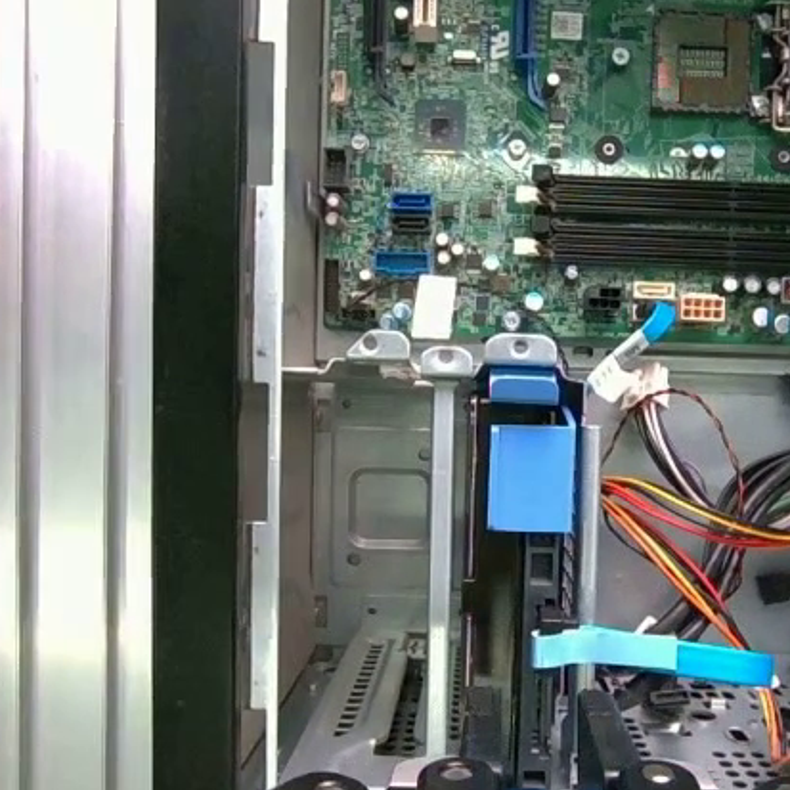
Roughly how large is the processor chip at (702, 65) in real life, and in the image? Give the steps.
True size: about 4.2 cm
Opposite edges: (701, 111), (704, 14)
Size in pixels = sqrt((704 - 701)^2 + (111 - 14)^2) = 97 px
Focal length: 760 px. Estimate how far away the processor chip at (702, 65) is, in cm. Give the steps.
Depth = focal length * true size / size in pixels = 760 * 4.2 / 97 = 32.9 cm
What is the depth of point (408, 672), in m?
0.299
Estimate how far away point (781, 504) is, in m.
0.329
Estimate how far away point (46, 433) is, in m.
0.344
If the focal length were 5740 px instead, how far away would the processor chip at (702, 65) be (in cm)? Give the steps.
Depth = focal length * true size / size in pixels = 5740 * 4.2 / 97 = 248.5 cm
